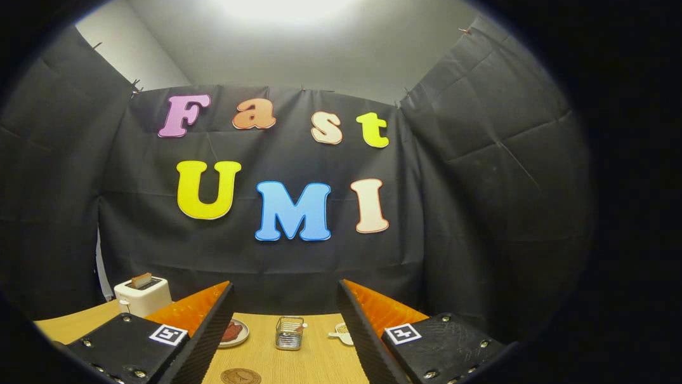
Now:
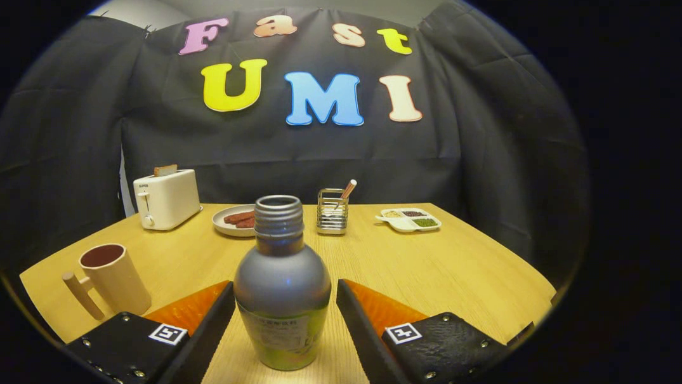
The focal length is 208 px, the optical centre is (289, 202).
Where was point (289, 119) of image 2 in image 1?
[258, 234]
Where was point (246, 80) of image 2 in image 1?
[219, 186]
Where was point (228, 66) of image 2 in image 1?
[203, 165]
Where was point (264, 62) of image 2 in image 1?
[238, 166]
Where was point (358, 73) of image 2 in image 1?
[330, 178]
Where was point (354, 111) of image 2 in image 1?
[322, 225]
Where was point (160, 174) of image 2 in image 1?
[138, 285]
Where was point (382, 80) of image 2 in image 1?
[353, 186]
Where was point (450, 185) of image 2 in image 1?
[409, 287]
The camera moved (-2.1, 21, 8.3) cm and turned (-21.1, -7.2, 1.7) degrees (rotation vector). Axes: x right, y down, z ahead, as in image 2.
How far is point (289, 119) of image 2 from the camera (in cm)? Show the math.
In image 1: (258, 234)
Lens distortion: too large to triangulate
Depth ≈ 75.1 cm
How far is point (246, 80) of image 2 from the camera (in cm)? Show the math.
In image 1: (219, 186)
Lens distortion: too large to triangulate
Depth ≈ 72.6 cm
